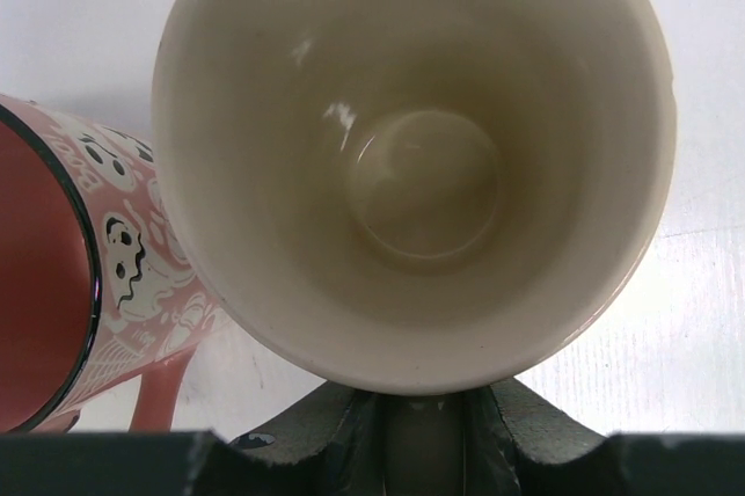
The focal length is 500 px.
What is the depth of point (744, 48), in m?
0.216
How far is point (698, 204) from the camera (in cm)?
22.4
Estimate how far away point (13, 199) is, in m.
0.169
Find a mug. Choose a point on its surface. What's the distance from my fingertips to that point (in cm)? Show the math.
Where the fingertips would meet: pixel (423, 349), depth ~ 14.9 cm
Mug: pixel (41, 269), depth ~ 18.8 cm
Forward = object depth - fingertip depth = 18.8 - 14.9 = 3.9 cm
Right of the fingertips ~ -14.5 cm
Down from the fingertips ~ -2.5 cm
Total distance = sqrt(forward**2 + right**2 + down**2) = sqrt(3.9**2 + (-14.5)**2 + (-2.5)**2) = 15.2 cm
